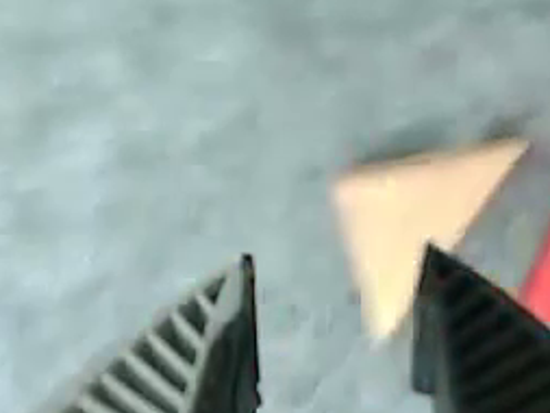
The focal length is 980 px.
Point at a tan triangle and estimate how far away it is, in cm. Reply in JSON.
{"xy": [416, 214], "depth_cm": 17.1}
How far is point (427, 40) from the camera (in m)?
0.171
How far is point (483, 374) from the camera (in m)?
0.105
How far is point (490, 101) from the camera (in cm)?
17.4
